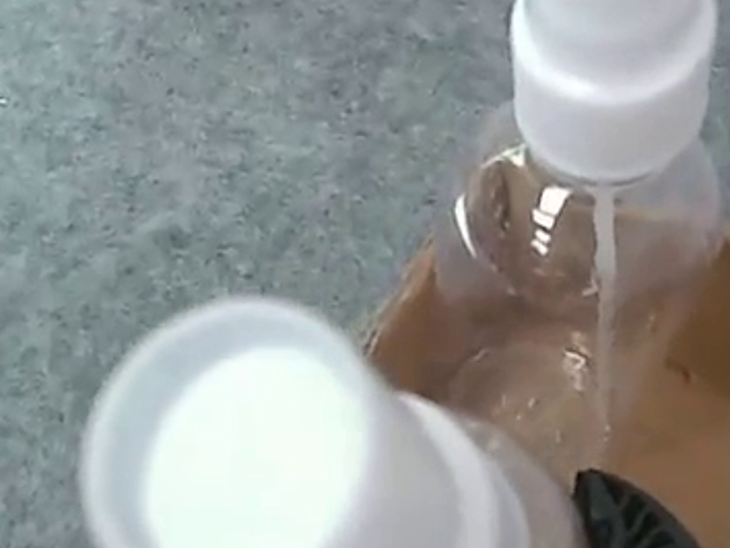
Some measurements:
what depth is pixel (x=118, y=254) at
Around 0.243 meters
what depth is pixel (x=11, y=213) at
Around 0.251 meters
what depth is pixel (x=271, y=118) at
Around 0.265 meters
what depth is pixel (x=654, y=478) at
Around 0.203 meters
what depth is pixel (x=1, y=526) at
Around 0.206 meters
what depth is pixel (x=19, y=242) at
Around 0.246 meters
